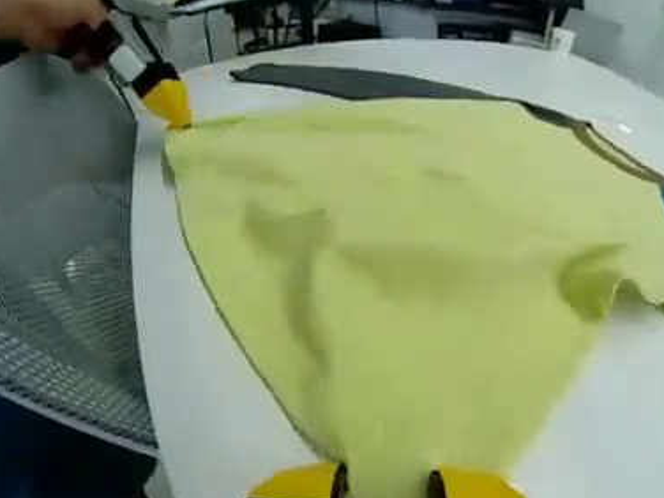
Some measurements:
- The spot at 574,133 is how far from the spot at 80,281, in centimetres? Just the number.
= 44.2
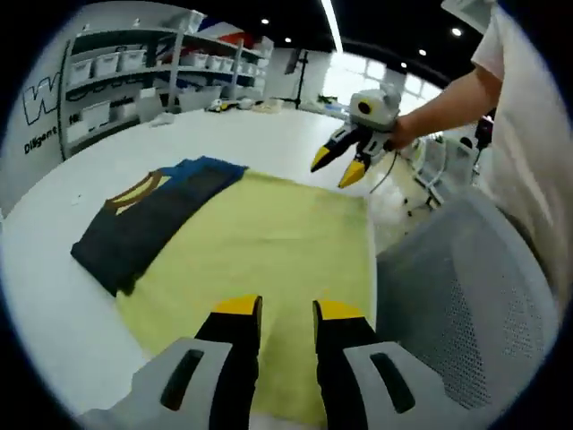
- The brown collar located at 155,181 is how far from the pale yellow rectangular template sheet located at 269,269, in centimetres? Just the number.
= 29.1
